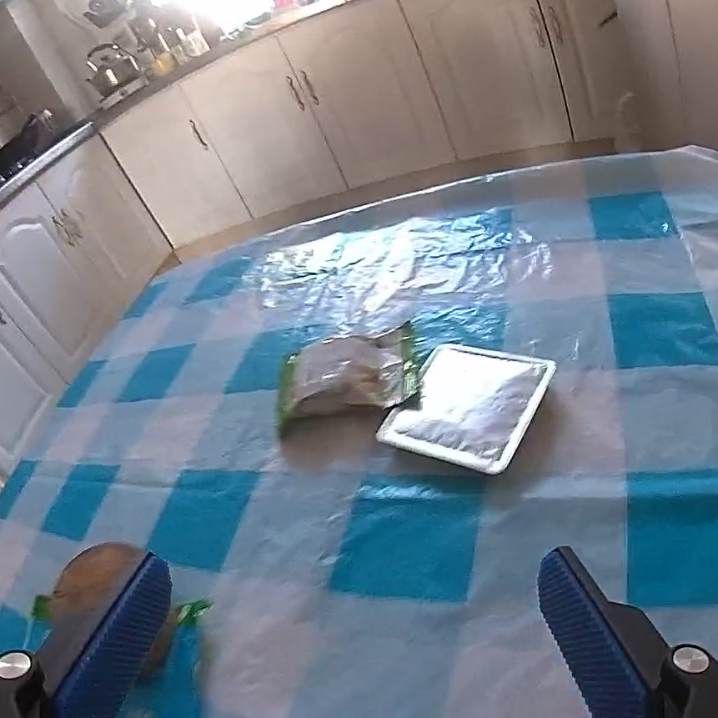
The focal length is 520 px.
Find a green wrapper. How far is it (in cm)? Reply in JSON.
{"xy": [348, 375], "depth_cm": 24.6}
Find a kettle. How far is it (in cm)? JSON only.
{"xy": [107, 67], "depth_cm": 160.2}
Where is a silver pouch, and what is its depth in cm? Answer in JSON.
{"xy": [469, 409], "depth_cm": 21.6}
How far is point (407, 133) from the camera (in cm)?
151.6
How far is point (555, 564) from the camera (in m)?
0.102
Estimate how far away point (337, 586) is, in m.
0.191
